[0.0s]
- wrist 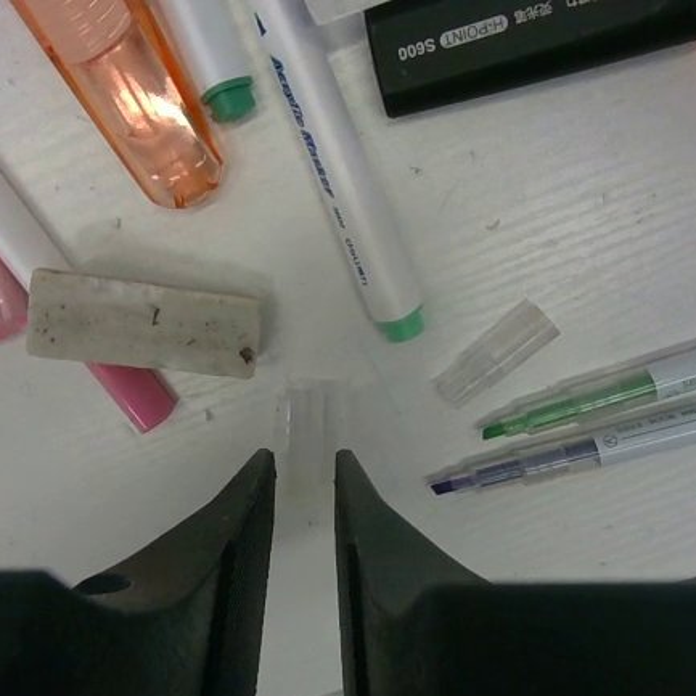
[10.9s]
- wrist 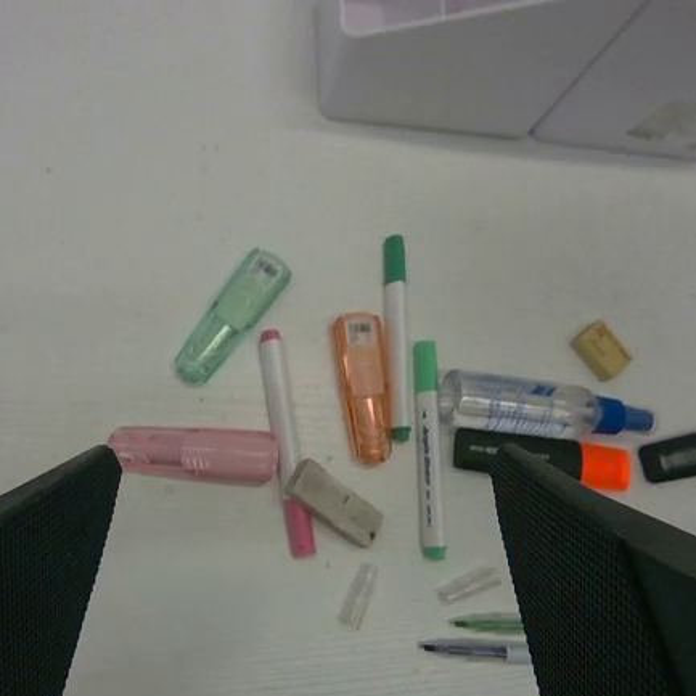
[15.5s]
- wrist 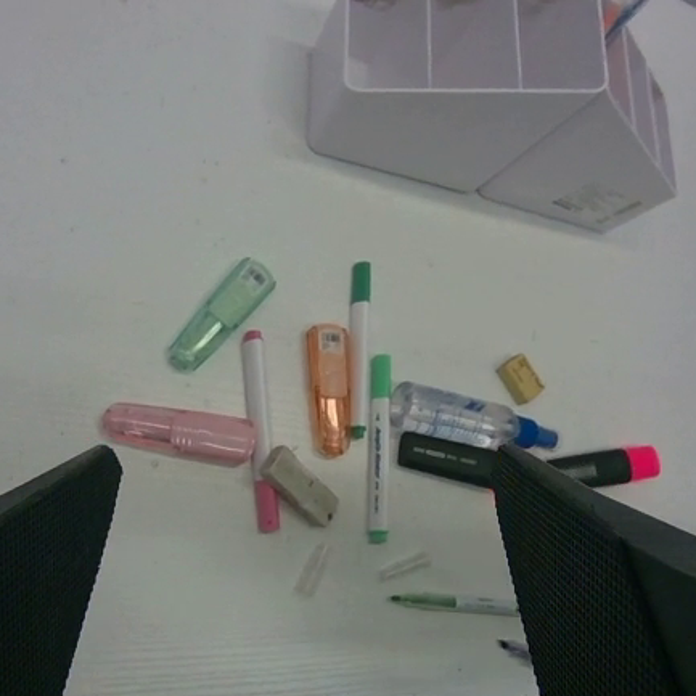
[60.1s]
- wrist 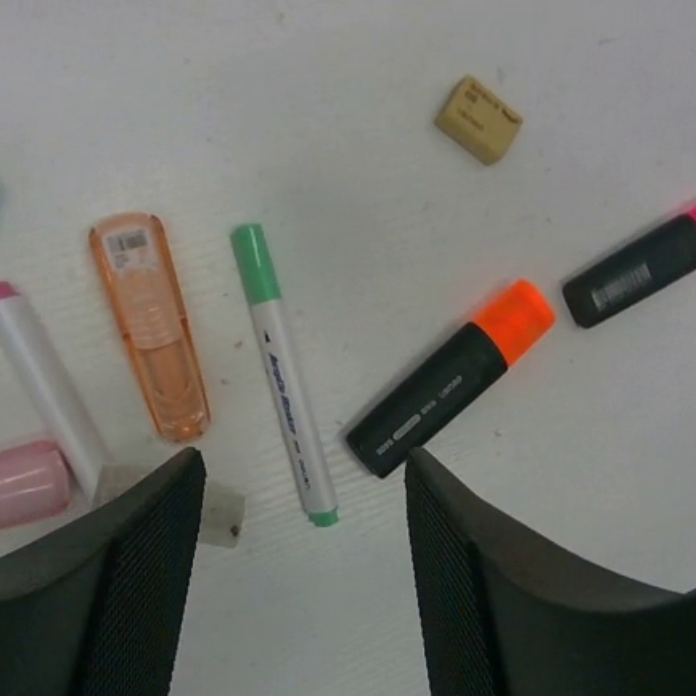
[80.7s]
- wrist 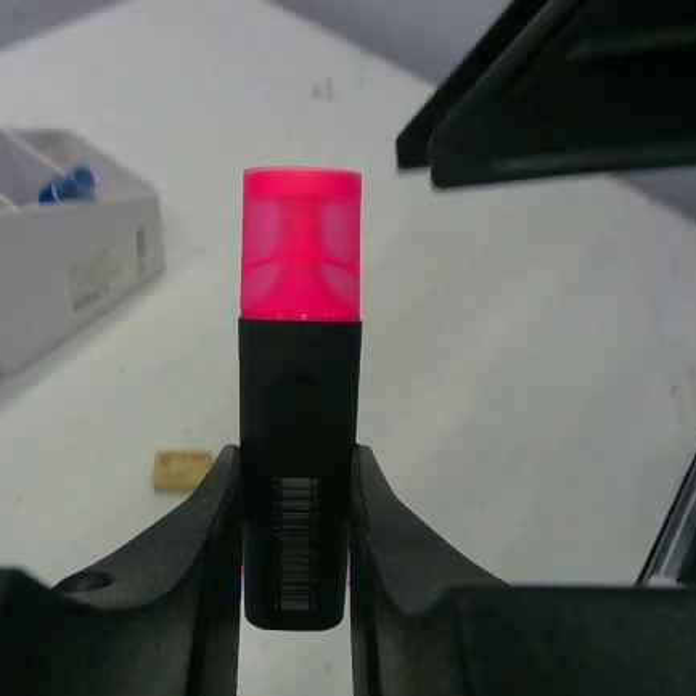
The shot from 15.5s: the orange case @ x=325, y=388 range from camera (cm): 39.5
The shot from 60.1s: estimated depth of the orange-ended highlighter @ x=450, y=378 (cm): 25.9
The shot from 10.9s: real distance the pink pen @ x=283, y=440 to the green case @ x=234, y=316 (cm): 7.1
